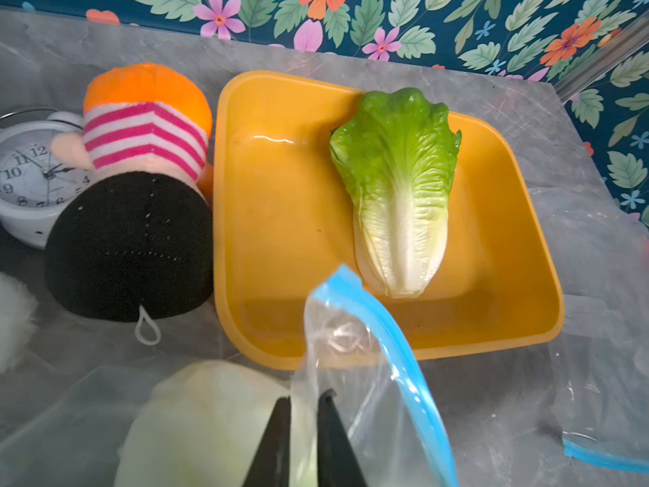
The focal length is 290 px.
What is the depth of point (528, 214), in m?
0.34
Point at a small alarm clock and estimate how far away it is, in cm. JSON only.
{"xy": [26, 185], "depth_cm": 20.9}
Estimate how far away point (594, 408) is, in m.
0.36
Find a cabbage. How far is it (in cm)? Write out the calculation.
Location: (397, 147)
Edges: (345, 184), (448, 199)
Size in pixels = √((448 - 345)² + (199 - 184)²) = 104 px
True size ≈ 9.7 cm
Depth = focal length × true size / size in pixels = 290 × 9.7 / 104 = 27.0 cm
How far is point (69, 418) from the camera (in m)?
0.21
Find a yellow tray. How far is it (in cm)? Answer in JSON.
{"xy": [490, 303], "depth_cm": 34.9}
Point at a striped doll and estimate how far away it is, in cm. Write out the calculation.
Location: (128, 247)
Edges: (128, 66), (128, 320)
Size in pixels = 320 - 66 = 254 px
True size ≈ 16.1 cm
Depth = focal length × true size / size in pixels = 290 × 16.1 / 254 = 18.4 cm
